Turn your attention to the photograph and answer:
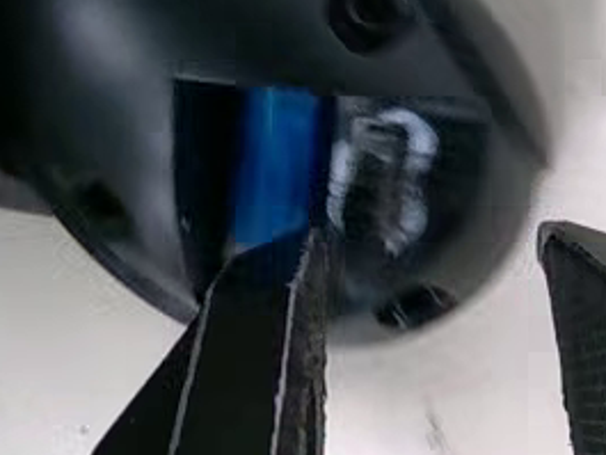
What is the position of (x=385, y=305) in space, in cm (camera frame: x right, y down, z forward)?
(1.1, 1.0, 11.8)

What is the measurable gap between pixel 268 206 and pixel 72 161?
0.077ft

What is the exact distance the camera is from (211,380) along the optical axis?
0.230ft

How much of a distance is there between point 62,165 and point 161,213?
13 millimetres

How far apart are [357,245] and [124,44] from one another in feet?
0.12

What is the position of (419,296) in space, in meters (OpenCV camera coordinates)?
(0.015, 0.009, 0.117)

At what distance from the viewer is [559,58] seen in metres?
0.12

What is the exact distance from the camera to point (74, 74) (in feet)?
0.33

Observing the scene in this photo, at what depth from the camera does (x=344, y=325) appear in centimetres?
12.0

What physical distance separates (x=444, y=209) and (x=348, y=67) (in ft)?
0.08

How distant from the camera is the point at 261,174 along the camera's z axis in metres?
0.11

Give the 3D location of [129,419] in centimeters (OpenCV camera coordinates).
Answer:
(-1.3, 1.4, 6.9)

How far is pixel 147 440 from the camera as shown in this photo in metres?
0.07

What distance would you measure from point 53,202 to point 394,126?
0.04 metres

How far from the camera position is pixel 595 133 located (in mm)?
124

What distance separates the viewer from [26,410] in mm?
156

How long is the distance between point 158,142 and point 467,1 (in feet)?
0.12

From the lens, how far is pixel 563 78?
0.12 meters
